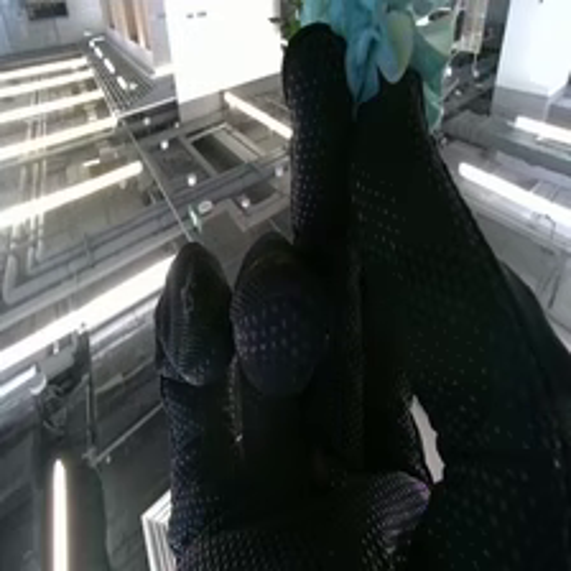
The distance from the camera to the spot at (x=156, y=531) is 1906 millimeters.
